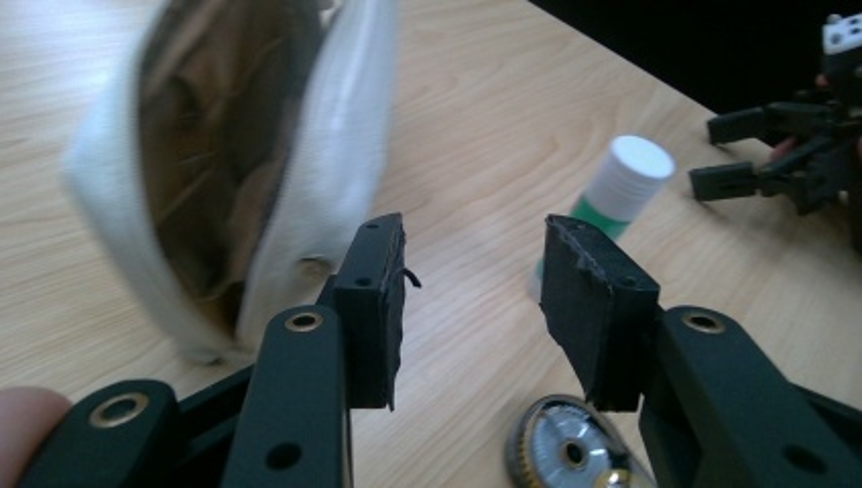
Along its longest axis, the white cap measures 3.4cm.
Side to side, the width of the white cap is about 2.3cm.
The white cap sits 16.7cm from the camera.
